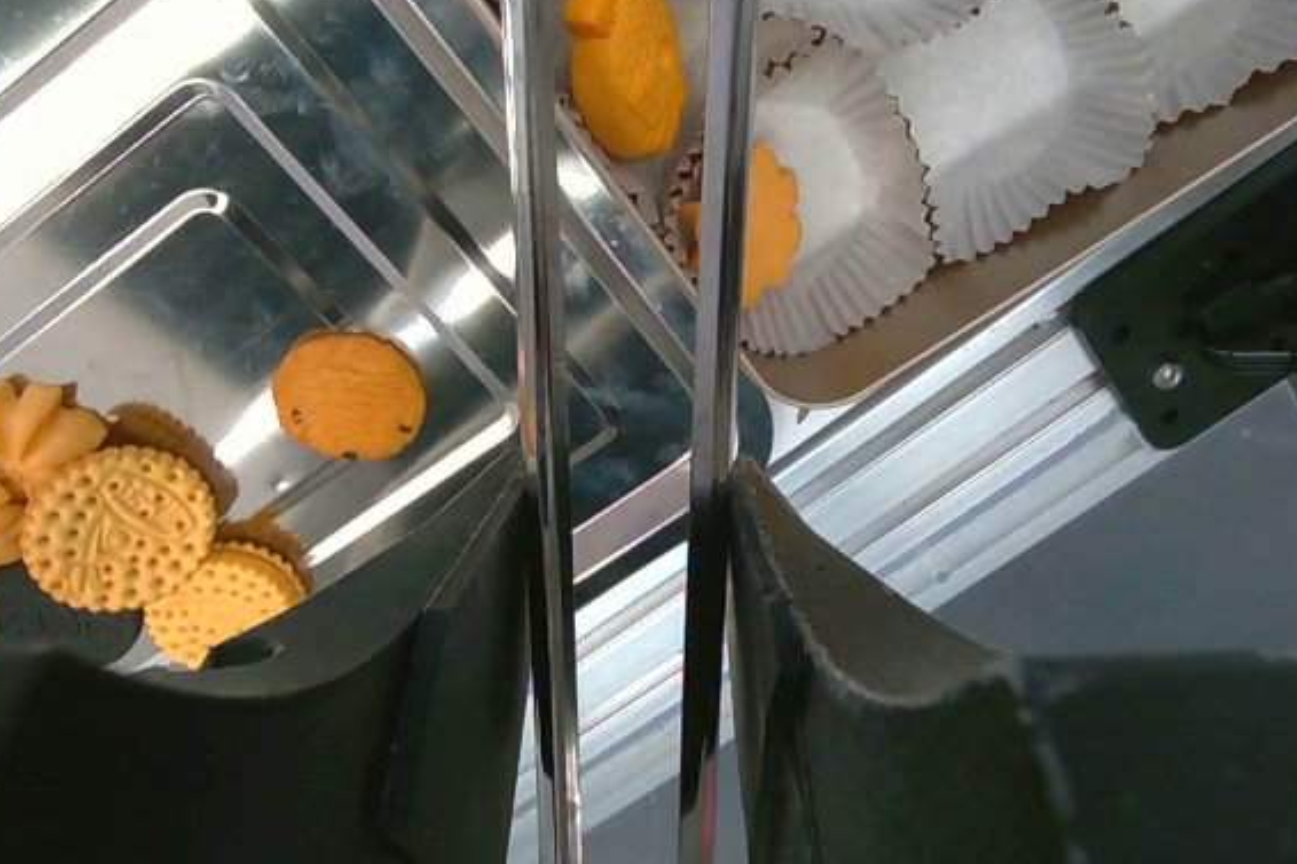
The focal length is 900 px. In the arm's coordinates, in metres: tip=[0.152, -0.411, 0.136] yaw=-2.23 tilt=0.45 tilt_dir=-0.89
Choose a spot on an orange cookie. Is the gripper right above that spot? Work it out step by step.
Orange cookie: at (347, 388)
Where the gripper would land: (601, 249)
Error right in the image ≈ -0.075 m
Error up in the image ≈ -0.039 m
Image right, in the arm's axes = (cos(yaw), sin(yaw)) = (cos(-2.23), sin(-2.23)) = (-0.612, -0.790)
Image up, in the arm's axes = (-sin(yaw), cos(yaw)) = (0.790, -0.612)
Move = error right * image right + error up * image up = -0.075 * (-0.612, -0.790) + (-0.039) * (0.790, -0.612) = (0.015, 0.083) m
New position = tip + move = (0.152, -0.411) + (0.015, 0.083) = (0.167, -0.328) m
Distance to move = sqrt(0.015^2 + 0.083^2) = 0.084 m
Lined up (within 0.02 m)? 0.084 >= 0.02, so no
